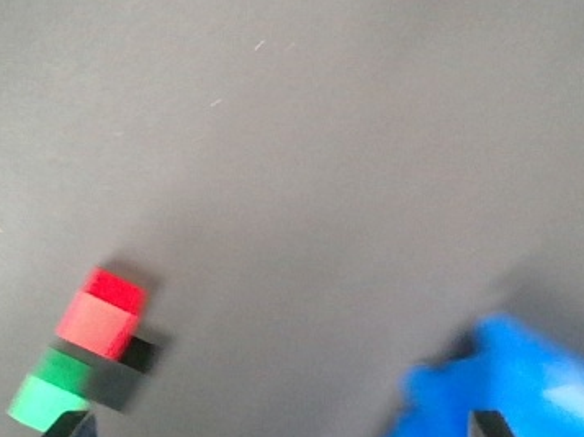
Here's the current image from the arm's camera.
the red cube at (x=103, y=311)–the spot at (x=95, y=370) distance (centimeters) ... 4
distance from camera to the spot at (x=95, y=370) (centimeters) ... 40
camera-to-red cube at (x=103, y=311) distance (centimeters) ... 38
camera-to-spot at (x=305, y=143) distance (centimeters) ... 39
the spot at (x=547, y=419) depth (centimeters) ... 41
